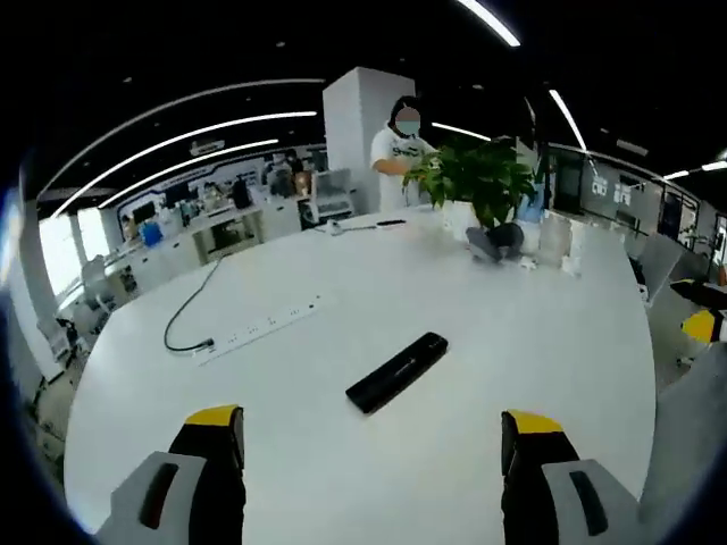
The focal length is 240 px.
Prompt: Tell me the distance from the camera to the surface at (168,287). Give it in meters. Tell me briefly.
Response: About 0.593 m from the camera.

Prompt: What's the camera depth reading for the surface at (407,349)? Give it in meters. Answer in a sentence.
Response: It's 0.307 m away.

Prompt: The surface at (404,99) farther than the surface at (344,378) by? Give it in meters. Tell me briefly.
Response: About 0.734 m further away.

